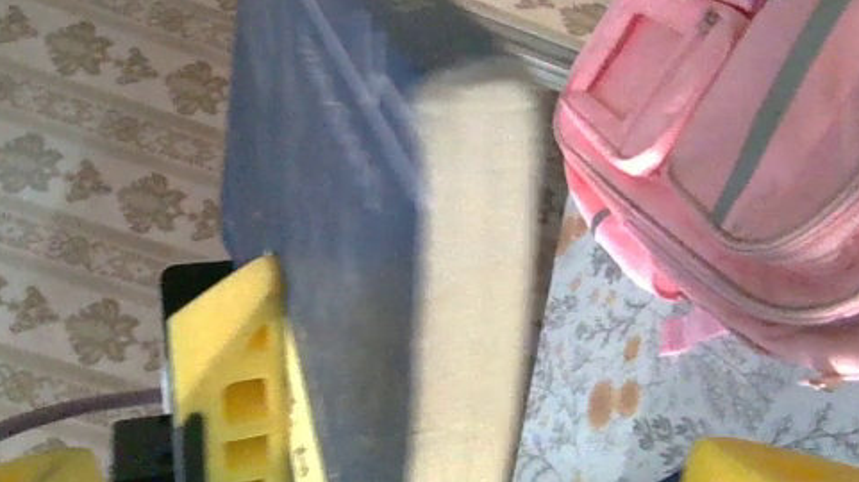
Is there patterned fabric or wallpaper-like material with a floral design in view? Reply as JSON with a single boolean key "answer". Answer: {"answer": true}
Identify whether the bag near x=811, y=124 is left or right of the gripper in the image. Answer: Right!
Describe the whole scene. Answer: A blurry, thick object with a dark blue face and a cream edge, much like a book, fills the middle of the view beside yellow gripper parts. A pink backpack with a grey stripe sits at the upper right on a pale surface with a plant pattern. On the left is a beige surface with rows of brownish floral motifs.
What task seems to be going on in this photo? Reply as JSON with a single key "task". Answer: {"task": "handling or moving a thick, book-like object with a gripper"}
